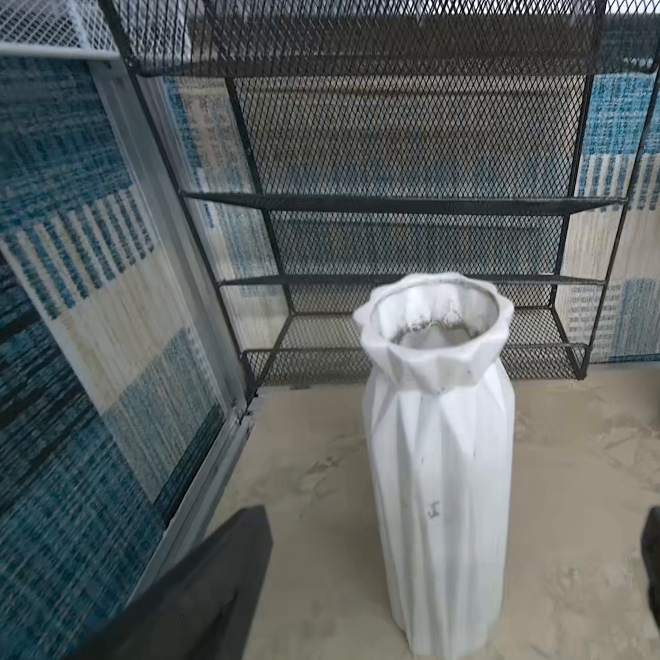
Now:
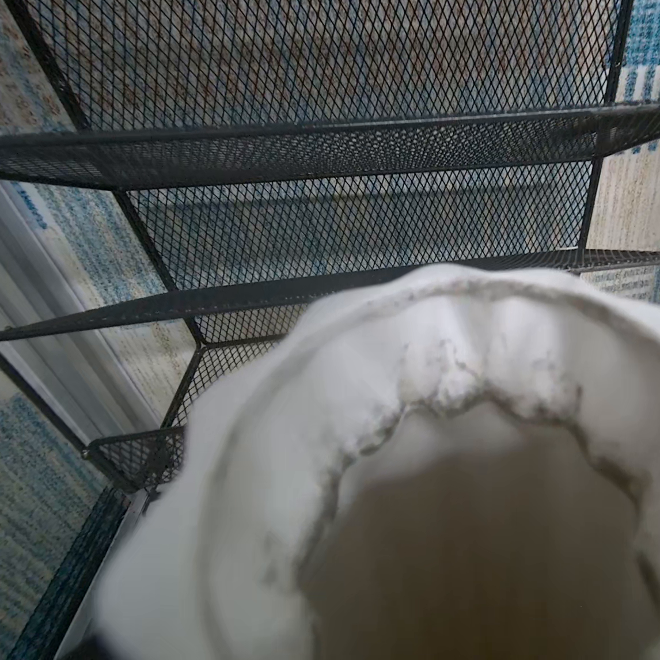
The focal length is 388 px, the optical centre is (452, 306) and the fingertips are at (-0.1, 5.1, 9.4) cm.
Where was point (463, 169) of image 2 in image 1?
[476, 214]
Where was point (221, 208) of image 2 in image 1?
[320, 225]
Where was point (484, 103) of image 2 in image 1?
[492, 171]
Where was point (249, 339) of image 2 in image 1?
[322, 312]
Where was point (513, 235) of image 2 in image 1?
[511, 261]
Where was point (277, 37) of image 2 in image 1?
[366, 126]
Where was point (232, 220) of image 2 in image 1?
[325, 233]
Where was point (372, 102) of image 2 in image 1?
[422, 166]
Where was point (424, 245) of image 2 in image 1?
[446, 262]
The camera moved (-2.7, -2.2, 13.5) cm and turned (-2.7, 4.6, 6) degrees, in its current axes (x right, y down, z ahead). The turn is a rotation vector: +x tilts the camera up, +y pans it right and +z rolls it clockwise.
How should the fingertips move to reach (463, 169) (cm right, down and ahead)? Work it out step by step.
Same point in image 1: (476, 214)
Lens distortion: small
Without the rotation = (476, 214) rotated by (2.7, -4.6, -6) degrees = (434, 194)
Parallax in x = 434 − 463 = -29 px
Pixels from centre = 434 − 452 = -18 px
Depth = (focal length × move right − pixels from centre × move ahead) / parallax = (388 × (-2.7) − (-18) × 13.5) / (-29) = (-1047.6 − (-243)) / (-29) = -804.6 / (-29) = 27.7 cm
Right of the camera ≈ 0.9 cm
Down from the camera ≈ -9.2 cm
Offset = (right, down, depth) − fingertips = (0.9, -9.2, 27.7) − (-0.1, 5.1, 9.4) = (1.0, -14.3, 18.3) cm
Between the fingers? no
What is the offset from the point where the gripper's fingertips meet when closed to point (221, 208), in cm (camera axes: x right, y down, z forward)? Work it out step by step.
Same point in image 1: (320, 225)
Lens distortion: small
Without the rotation = (320, 225) rotated by (2.7, -4.6, -6) degrees = (273, 219)
Parallax in x = 273 − 221 = 52 px
Pixels from centre = 273 − 452 = -179 px
Depth = (focal length × move right − pixels from centre × move ahead) / parallax = (388 × (-2.7) − (-179) × 13.5) / 52 = (-1047.6 − (-2416.5)) / 52 = 1368.9 / 52 = 26.3 cm
Right of the camera ≈ -15.6 cm
Down from the camera ≈ -6.2 cm
Offset = (right, down, depth) − fingertips = (-15.6, -6.2, 26.3) − (-0.1, 5.1, 9.4) = (-15.5, -11.3, 16.9) cm
Between the fingers? no
